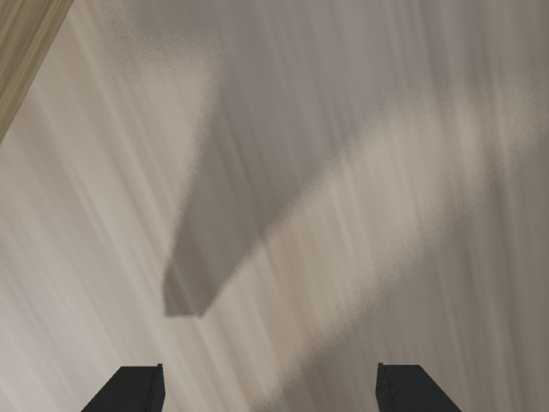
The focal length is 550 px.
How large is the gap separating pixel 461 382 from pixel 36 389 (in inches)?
3.80

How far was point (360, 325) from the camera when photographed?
12.0cm

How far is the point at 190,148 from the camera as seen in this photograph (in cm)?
10.2

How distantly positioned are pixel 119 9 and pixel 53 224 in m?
0.043

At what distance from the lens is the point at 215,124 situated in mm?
100

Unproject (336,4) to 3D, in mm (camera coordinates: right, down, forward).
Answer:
(10, -34, 93)

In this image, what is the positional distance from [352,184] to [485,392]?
62 millimetres

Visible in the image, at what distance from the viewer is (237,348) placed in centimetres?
12.1

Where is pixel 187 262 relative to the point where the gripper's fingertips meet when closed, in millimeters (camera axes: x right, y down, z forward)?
(-17, -23, 2)

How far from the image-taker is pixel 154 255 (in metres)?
0.111

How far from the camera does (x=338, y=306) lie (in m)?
0.118

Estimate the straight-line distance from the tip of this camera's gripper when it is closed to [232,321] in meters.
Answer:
0.015

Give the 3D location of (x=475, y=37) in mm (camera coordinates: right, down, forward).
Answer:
(35, -29, 96)

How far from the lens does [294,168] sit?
104 mm

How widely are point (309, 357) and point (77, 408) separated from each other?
55 mm

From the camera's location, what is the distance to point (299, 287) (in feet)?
0.378

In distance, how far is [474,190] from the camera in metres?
0.108

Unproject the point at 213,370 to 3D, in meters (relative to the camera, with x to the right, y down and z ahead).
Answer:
(-0.014, 0.037, 0.123)

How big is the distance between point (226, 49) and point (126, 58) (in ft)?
0.057

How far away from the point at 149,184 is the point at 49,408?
6.2cm
